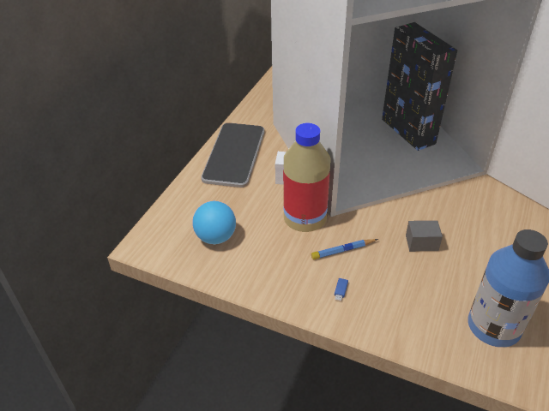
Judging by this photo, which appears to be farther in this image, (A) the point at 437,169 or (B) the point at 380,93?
(B) the point at 380,93

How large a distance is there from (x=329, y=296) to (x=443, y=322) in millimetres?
136

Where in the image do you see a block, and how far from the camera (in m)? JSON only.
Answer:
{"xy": [424, 235], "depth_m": 0.730}

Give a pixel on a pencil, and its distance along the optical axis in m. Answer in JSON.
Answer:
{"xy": [341, 248], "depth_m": 0.745}

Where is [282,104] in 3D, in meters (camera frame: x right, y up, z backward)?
(0.012, 0.154, -0.880)

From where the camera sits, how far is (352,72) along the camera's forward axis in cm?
94.3

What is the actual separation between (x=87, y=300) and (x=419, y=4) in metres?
0.847

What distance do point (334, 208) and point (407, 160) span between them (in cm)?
16.2

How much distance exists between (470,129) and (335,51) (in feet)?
1.043

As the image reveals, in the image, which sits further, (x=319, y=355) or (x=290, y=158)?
(x=319, y=355)

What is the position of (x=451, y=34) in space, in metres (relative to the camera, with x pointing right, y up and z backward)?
(0.260, 0.251, -0.844)

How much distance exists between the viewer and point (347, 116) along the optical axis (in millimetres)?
958

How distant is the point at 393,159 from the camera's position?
874mm

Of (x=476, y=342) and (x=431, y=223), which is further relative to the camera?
(x=431, y=223)

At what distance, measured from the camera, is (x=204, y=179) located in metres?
0.847

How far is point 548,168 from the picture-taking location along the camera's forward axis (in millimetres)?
770

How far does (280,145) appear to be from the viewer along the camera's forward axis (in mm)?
916

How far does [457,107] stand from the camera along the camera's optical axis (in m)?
0.876

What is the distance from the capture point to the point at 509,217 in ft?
2.604
